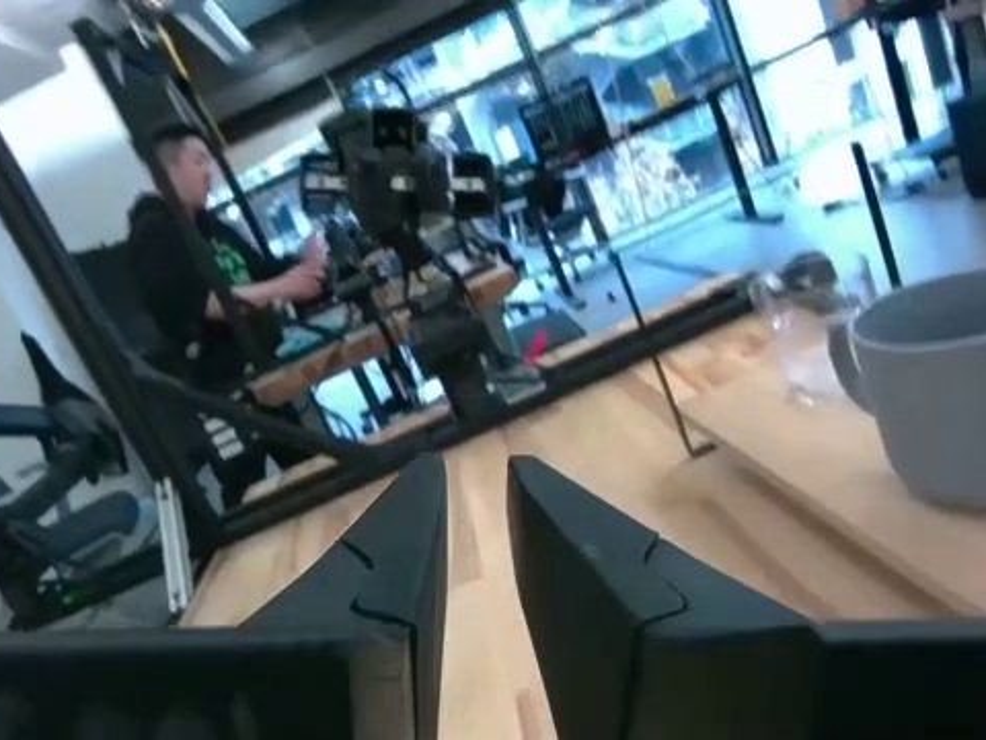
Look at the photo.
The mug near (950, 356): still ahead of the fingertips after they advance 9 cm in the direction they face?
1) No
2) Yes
2) Yes
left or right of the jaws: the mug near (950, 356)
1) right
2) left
1) right
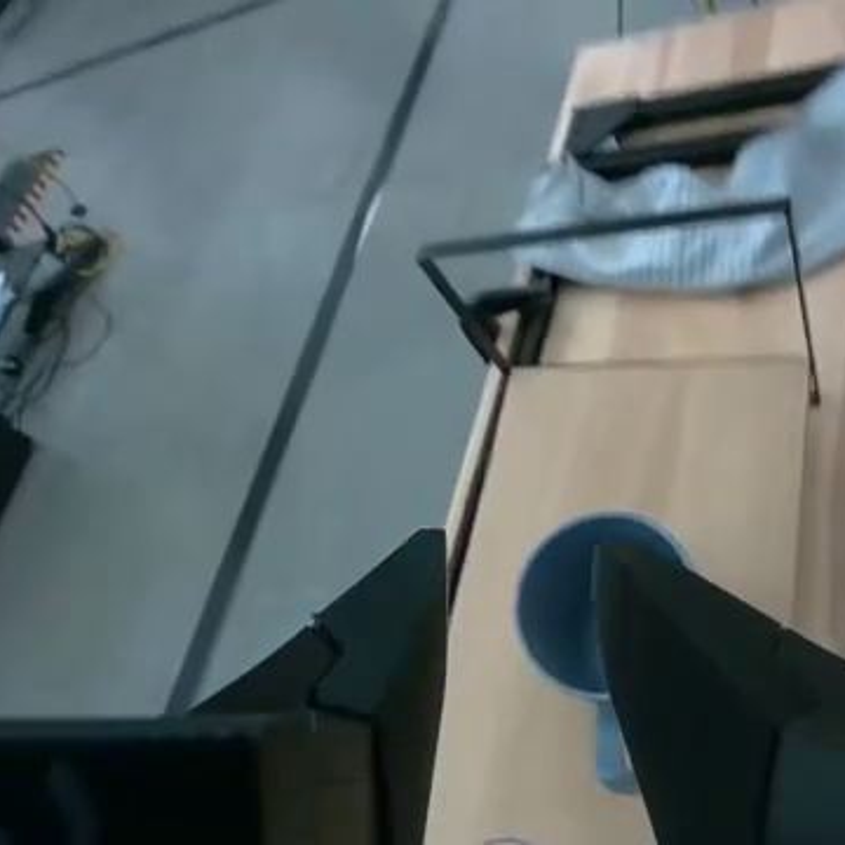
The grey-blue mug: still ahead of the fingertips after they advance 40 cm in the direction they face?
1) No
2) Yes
1) No
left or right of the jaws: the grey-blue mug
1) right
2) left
1) right
